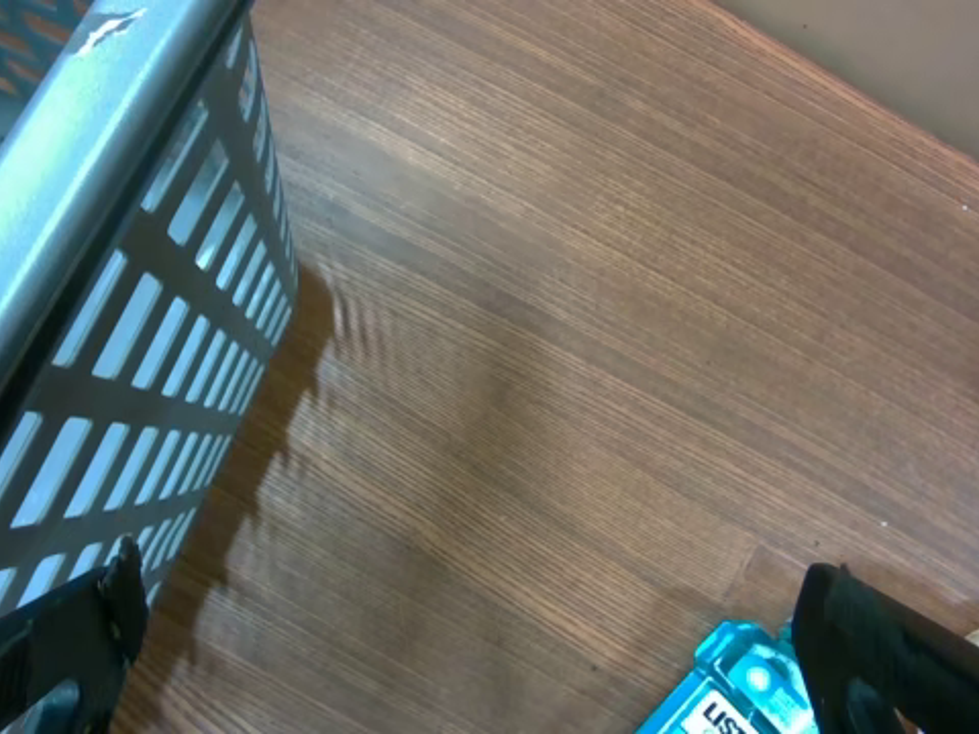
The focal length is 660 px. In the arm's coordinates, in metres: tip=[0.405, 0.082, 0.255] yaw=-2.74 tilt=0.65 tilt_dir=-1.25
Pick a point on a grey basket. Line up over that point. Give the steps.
Grey basket: pixel (54, 266)
Spot straight below the gripper: (435, 523)
Offset right in the picture ≈ -0.056 m
Offset up in the picture ≈ 0.045 m
Picture right, in the arm's axes = (cos(yaw), sin(yaw)) = (cos(-2.74), sin(-2.74)) = (-0.920, -0.391)
Picture up, in the arm's axes = (-sin(yaw), cos(yaw)) = (0.391, -0.920)
Move = offset right × picture right + offset up × picture up = -0.056 × (-0.920, -0.391) + 0.045 × (0.391, -0.920) = (0.069, -0.020) m
Target = tip + move = (0.405, 0.082) + (0.069, -0.020) = (0.474, 0.062) m
Length of the move = √(0.069² + (-0.020)²) = 0.072 m
Lined up before moving (within 0.02 m)? 0.072 ≥ 0.02, so no
